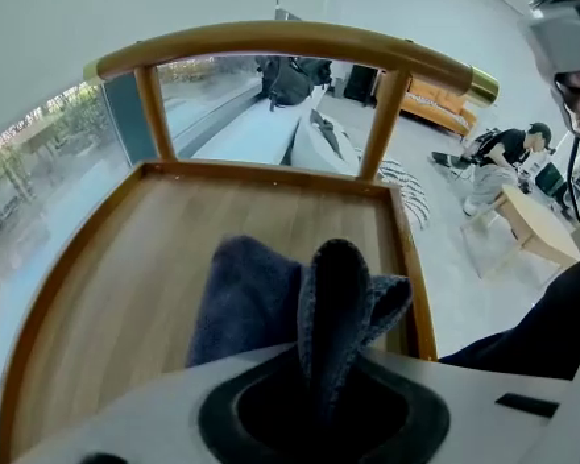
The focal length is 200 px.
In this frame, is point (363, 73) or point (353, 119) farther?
point (363, 73)

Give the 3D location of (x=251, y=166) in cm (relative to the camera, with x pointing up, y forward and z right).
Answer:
(6.6, 19.8, -4.0)

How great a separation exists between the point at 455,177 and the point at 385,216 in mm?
2332

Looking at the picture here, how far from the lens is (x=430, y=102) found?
2.626 metres

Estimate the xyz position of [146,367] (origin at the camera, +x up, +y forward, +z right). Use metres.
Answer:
(-0.081, 0.096, -0.091)

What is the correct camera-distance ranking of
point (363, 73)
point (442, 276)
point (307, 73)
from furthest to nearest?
point (363, 73)
point (307, 73)
point (442, 276)

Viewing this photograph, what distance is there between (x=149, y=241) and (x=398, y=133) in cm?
282.5

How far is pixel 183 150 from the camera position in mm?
651

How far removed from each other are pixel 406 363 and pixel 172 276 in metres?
0.156

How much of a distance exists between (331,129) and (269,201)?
0.833m

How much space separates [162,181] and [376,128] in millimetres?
225

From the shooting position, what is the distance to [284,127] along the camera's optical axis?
0.942m

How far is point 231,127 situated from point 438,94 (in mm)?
3751

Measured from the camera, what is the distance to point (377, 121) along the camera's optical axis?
0.501 feet

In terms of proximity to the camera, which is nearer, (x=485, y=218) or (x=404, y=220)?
(x=404, y=220)

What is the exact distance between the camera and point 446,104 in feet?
8.495

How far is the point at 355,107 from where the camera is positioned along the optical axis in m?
2.634

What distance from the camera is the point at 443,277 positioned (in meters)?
0.928

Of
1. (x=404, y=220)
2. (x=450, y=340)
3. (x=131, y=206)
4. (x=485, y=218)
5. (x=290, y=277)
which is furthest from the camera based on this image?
(x=485, y=218)

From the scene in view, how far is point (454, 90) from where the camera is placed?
10.9cm

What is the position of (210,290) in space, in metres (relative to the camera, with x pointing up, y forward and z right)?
(-0.036, 0.119, -0.050)

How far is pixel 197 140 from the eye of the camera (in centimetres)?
71.3

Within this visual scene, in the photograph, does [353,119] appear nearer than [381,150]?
No
